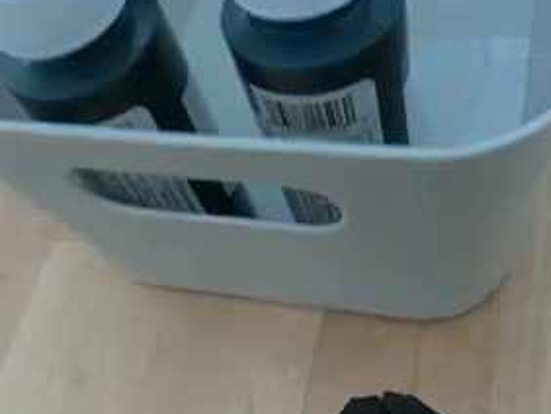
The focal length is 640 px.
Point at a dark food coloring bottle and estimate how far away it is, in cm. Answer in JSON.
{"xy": [315, 12], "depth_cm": 10.5}
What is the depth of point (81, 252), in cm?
20.1
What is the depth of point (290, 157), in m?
0.102
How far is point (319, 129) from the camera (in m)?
0.122
